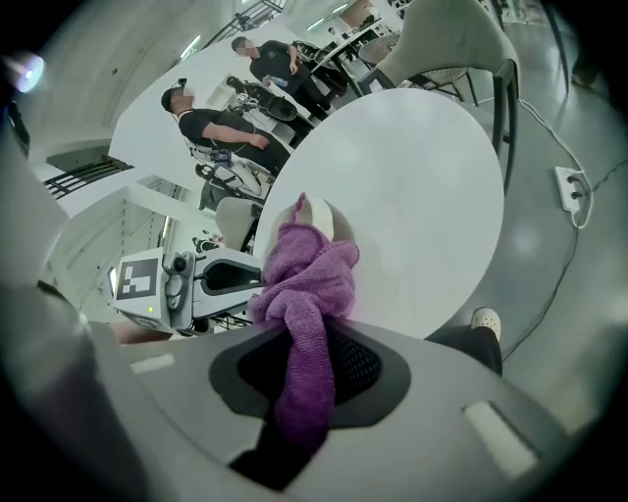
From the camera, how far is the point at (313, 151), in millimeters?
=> 328 mm from the camera.
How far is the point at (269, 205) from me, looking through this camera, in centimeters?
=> 42.7 cm from the camera.
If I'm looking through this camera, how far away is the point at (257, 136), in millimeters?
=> Around 1020 mm.
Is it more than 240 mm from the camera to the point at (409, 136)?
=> no
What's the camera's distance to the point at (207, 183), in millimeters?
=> It's roughly 1544 mm from the lens.
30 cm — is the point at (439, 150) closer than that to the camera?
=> yes
